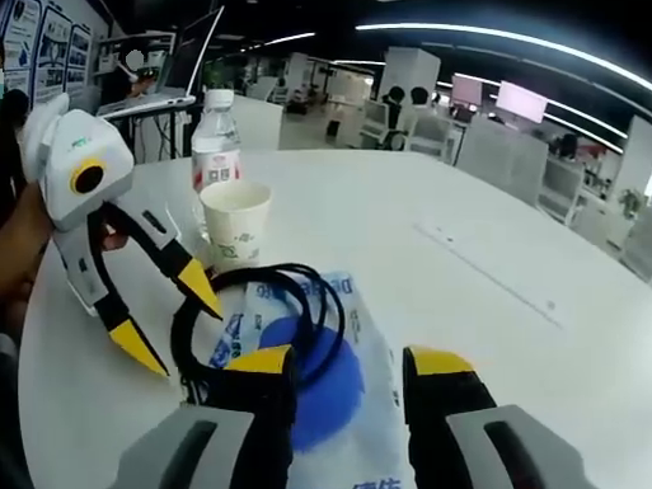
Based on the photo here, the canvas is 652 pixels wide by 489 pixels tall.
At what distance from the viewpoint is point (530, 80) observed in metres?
3.038

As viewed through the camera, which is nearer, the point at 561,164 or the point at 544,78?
the point at 561,164

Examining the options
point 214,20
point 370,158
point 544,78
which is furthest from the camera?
point 544,78

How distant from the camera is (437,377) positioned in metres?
0.075

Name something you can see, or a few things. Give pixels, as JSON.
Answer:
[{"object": "round white table", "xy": [576, 341]}, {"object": "capped water bottle", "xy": [216, 144]}]

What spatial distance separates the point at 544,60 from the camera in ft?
7.794

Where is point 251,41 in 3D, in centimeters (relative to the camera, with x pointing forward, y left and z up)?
(425.3, 164.5, 416.8)

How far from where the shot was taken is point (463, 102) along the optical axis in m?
2.861

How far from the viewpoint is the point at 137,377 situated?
6.11 inches

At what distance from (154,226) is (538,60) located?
16.787 feet

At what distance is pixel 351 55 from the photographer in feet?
14.717

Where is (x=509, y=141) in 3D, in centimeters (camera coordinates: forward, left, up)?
(106.4, -92.6, 51.6)

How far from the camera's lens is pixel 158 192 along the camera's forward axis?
0.416 metres

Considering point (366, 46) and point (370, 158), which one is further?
point (366, 46)

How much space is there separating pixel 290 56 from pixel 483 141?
4.988 meters

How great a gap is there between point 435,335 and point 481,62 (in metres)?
5.522

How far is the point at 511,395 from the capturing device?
0.177 meters

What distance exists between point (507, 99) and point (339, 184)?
3020mm
